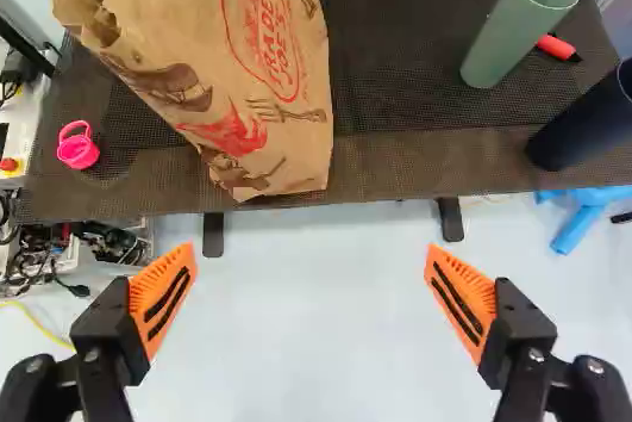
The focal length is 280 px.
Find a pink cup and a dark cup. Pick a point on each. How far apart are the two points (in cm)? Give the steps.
Pink cup: at (79, 147), depth ≈ 44.6 cm
Dark cup: at (604, 116), depth ≈ 33.9 cm
Gap in the image plane ≈ 72.8 cm
Depth gap = 44.6 - 33.9 = 10.7 cm
Distance = √(gap in the image plane² + depth gap²) = √(72.8² + 10.7²) = 73.6 cm
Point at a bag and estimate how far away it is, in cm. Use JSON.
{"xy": [248, 49], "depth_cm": 29.3}
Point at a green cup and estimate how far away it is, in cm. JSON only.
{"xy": [520, 25], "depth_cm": 37.9}
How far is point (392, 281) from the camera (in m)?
1.036
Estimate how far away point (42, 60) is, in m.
0.590
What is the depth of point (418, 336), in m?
0.976
